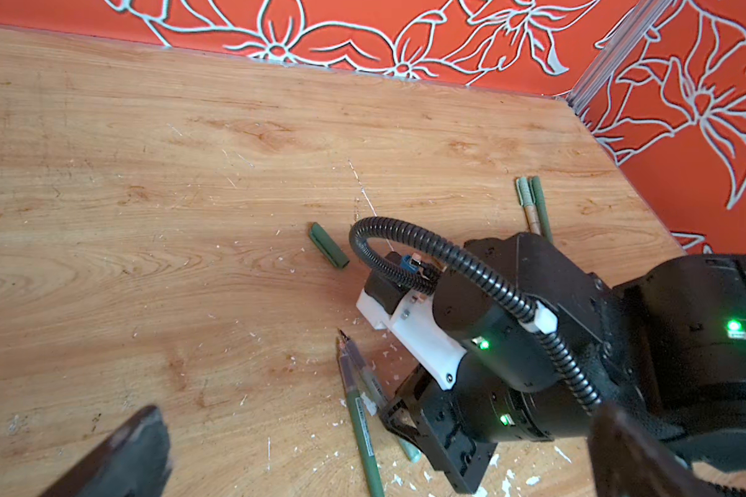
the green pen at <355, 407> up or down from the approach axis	down
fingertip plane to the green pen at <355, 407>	7.2 in
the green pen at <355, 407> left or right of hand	left
